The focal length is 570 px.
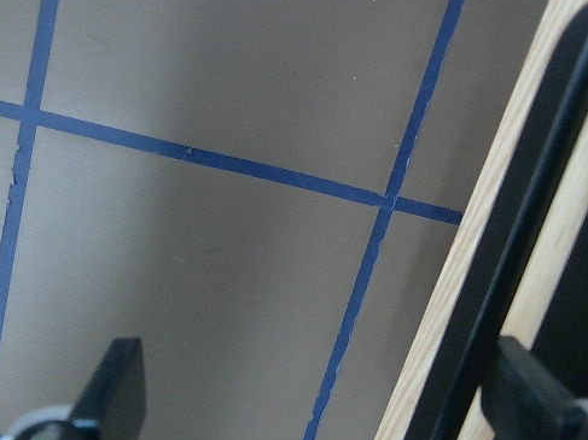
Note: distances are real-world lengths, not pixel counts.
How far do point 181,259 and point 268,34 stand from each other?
0.509 ft

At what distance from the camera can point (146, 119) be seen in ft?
1.134

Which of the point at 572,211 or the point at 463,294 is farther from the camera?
the point at 572,211

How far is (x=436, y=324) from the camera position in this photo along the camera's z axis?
9.16 inches

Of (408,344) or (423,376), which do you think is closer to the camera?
(423,376)

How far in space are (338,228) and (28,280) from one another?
0.208 m

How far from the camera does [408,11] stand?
34.6cm

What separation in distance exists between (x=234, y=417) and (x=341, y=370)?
8.5cm

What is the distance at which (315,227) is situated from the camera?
14.91 inches

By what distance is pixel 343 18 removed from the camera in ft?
1.123

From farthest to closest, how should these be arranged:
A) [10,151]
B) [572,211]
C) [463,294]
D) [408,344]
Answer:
1. [408,344]
2. [10,151]
3. [572,211]
4. [463,294]

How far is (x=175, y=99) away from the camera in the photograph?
0.344m

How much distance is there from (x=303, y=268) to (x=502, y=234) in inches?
10.55

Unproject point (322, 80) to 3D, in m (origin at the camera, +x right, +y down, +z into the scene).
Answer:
(0.018, -0.087, 0.351)

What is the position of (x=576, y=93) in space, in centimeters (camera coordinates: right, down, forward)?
(5.4, -2.4, 11.1)

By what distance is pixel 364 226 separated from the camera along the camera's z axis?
382mm

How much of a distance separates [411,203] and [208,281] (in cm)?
14.6

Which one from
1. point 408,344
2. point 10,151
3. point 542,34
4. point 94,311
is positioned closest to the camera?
point 542,34

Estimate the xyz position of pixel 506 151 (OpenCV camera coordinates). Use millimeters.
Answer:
(81, -26, 218)

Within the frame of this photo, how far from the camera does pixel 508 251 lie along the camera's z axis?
0.121m

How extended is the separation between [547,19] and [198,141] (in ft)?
0.687

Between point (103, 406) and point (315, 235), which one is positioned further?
point (315, 235)

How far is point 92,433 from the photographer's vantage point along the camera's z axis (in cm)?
10.6
